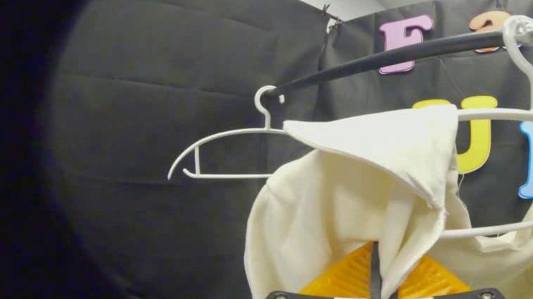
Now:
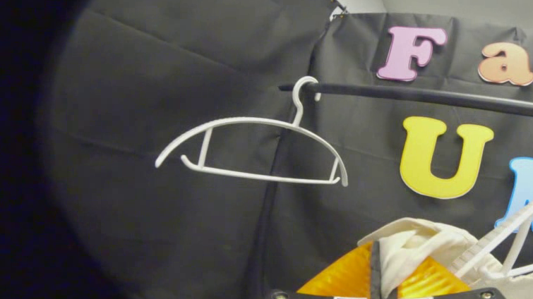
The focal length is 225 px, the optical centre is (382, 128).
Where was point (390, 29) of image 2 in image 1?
[381, 27]
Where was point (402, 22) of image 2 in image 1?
[390, 17]
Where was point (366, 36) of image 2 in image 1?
[361, 39]
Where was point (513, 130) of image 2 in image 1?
[517, 93]
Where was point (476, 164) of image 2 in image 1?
[486, 134]
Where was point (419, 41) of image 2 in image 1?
[409, 32]
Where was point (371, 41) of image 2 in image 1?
[367, 42]
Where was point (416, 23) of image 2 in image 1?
[403, 15]
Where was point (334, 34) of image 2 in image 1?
[334, 44]
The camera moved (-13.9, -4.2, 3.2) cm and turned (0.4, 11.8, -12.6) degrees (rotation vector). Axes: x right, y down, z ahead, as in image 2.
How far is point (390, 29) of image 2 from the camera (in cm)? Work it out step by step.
Same point in image 1: (381, 27)
Lens distortion: too large to triangulate
Depth by eye ≈ 103.7 cm
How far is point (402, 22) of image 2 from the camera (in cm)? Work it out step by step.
Same point in image 1: (390, 17)
Lens distortion: too large to triangulate
Depth by eye ≈ 104.4 cm
